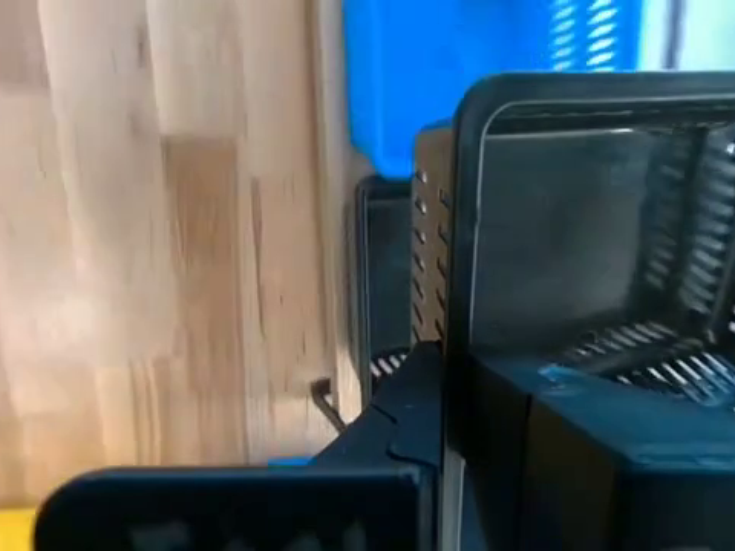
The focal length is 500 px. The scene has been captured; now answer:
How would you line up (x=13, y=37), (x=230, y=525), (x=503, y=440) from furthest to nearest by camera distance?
(x=13, y=37) > (x=503, y=440) > (x=230, y=525)

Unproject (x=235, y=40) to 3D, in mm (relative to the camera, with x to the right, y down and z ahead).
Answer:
(-69, -123, 264)

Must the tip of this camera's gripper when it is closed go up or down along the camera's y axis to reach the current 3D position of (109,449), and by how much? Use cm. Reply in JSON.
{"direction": "down", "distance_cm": 7.7}

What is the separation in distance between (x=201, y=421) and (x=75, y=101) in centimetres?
18.3

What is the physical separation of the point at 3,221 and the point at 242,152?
116 millimetres

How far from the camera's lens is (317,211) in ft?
0.993

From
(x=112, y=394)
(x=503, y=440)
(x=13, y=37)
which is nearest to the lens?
(x=503, y=440)

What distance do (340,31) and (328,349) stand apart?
0.634 feet

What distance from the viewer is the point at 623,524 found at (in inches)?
1.36

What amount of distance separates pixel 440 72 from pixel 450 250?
25.4cm

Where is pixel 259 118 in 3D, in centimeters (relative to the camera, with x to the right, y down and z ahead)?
(-5.9, -8.7, 27.7)

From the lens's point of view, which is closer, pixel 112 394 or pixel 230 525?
pixel 230 525

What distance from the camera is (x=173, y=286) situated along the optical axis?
277mm

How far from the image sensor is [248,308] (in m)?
0.297

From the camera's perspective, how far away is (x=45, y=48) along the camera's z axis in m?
0.232

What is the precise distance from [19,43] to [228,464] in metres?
0.246

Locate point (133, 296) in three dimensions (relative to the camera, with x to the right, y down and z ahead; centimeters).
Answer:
(-12.3, 1.1, 27.0)

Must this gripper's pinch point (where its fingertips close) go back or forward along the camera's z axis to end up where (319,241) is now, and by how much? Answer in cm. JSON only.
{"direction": "forward", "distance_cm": 19.9}

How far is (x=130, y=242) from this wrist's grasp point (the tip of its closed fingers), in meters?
0.212

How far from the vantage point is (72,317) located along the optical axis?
0.260m

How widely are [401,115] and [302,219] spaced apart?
3.51 inches

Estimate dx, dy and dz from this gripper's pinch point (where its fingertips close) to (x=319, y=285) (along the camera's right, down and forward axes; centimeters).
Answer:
(-4.7, -1.3, 20.5)

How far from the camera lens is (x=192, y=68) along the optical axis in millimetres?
258

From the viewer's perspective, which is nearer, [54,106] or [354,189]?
[54,106]

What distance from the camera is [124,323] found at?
0.271m

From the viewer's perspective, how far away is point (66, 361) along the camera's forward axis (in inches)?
10.35

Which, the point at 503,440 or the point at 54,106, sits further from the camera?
the point at 54,106
